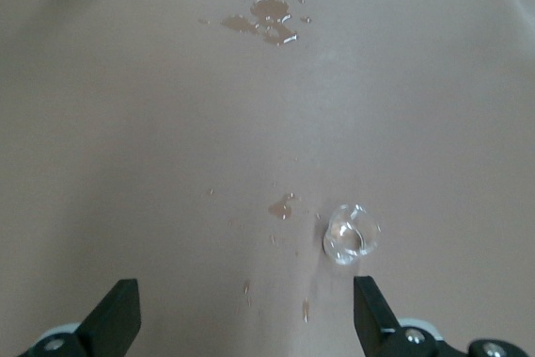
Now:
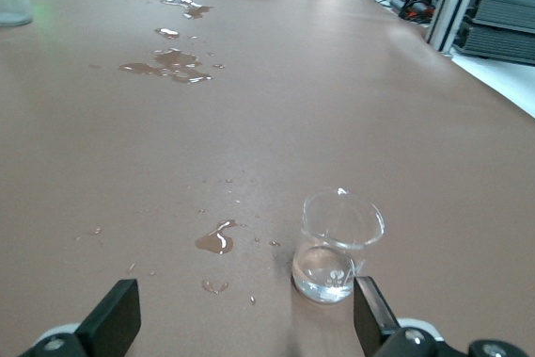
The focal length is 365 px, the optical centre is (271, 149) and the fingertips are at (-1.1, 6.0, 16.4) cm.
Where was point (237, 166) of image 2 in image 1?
[304, 144]
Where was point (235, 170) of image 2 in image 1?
[302, 148]
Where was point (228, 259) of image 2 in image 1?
[286, 223]
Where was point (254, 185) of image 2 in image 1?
[313, 164]
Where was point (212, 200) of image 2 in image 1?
[283, 175]
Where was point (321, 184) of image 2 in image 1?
[367, 168]
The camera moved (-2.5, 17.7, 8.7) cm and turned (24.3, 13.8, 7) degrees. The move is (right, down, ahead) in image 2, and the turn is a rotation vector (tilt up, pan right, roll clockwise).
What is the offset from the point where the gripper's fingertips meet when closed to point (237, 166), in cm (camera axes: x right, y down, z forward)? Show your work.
Same point in image 1: (304, 144)
Lens distortion: small
Without the rotation = (304, 144) rotated by (-24.3, -13.8, -7) degrees = (223, 310)
Shift in y = 310 − 166 = 144 px
Pixels from centre = 310 − 149 = 161 px
Depth = (focal length × move down − pixels from centre × move ahead) ÷ shift = (365 × 17.7 − 161 × 8.7) ÷ 144 = (6460.5 − 1400.7) ÷ 144 = 5059.8 ÷ 144 = 35.1 cm
Right of the camera = (x − centre x) × depth ÷ focal length = (237 − 271) × 35.1 ÷ 365 = -3.3 cm
Down from the camera = (y − centre y) × depth ÷ focal length = (166 − 149) × 35.1 ÷ 365 = 1.6 cm
From the fingertips = (right, down, depth) − fingertips = (-3.3, 1.6, 35.1) − (-1.1, 6.0, 16.4) = (-2.2, -4.4, 18.7) cm
Would closing now pinch that exact spot? no
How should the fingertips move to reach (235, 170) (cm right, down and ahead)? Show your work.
Same point in image 1: (302, 148)
Lens distortion: small
Without the rotation = (302, 148) rotated by (-24.3, -13.8, -7) degrees = (221, 315)
Shift in y = 315 − 170 = 145 px
Pixels from centre = 315 − 149 = 166 px
Depth = (focal length × move down − pixels from centre × move ahead) ÷ shift = (365 × 17.7 − 166 × 8.7) ÷ 145 = (6460.5 − 1444.2) ÷ 145 = 5016.3 ÷ 145 = 34.6 cm
Right of the camera = (x − centre x) × depth ÷ focal length = (235 − 271) × 34.6 ÷ 365 = -3.4 cm
Down from the camera = (y − centre y) × depth ÷ focal length = (170 − 149) × 34.6 ÷ 365 = 2.0 cm
From the fingertips = (right, down, depth) − fingertips = (-3.4, 2.0, 34.6) − (-1.1, 6.0, 16.4) = (-2.3, -4.0, 18.2) cm
Would closing now pinch that exact spot? no
